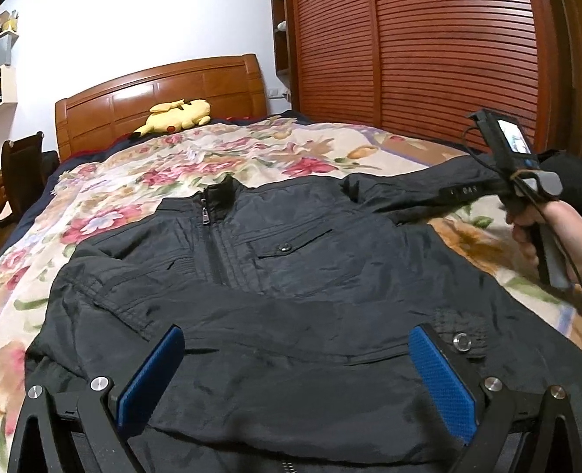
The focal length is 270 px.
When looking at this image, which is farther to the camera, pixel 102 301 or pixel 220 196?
pixel 220 196

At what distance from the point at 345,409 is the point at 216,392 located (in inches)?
3.37

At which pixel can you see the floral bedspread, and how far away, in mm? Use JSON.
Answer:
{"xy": [136, 177], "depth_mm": 782}

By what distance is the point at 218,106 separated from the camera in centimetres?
152.1

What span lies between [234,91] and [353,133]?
3.782 ft

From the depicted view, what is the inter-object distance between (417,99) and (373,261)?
79.2cm

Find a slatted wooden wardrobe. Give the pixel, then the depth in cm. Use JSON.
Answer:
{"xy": [434, 46], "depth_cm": 62.1}

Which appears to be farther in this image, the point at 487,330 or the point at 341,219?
the point at 341,219

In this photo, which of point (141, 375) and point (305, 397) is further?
point (305, 397)

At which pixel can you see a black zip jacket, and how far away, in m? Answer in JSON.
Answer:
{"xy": [285, 290], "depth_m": 0.272}

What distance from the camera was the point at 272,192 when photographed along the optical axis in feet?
1.532

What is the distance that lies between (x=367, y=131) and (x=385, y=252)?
57.2 cm

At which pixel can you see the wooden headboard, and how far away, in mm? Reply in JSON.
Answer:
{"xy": [163, 94], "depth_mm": 1344}

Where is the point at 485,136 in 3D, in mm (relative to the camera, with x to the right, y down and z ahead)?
(198, -107, 210)

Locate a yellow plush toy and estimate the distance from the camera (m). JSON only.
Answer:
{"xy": [176, 118], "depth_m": 1.282}

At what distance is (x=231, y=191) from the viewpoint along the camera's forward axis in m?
0.466

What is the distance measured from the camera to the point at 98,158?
1.128 metres

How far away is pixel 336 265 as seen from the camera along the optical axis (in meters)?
0.296

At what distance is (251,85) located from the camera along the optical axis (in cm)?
158.6

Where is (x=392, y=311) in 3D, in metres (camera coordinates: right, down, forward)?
(0.080, 0.058, 0.195)

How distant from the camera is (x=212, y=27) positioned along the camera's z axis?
1324 mm

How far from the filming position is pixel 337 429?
0.120m
